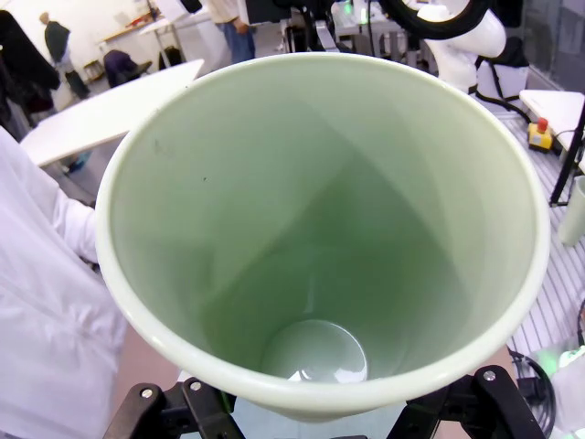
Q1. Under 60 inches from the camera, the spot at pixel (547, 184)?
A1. Yes.

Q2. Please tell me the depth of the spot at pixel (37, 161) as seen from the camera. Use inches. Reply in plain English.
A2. From where the picture was taken, the spot at pixel (37, 161) is about 45.7 inches away.

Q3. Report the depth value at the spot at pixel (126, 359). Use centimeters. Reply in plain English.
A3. In camera coordinates, the spot at pixel (126, 359) has a depth of 46.9 centimeters.

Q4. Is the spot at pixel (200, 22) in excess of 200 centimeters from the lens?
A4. Yes.

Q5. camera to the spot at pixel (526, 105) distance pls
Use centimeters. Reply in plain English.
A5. The spot at pixel (526, 105) is at a depth of 92.6 centimeters.

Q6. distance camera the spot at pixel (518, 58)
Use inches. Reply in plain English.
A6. Seen from the camera, the spot at pixel (518, 58) lies at a depth of 68.9 inches.

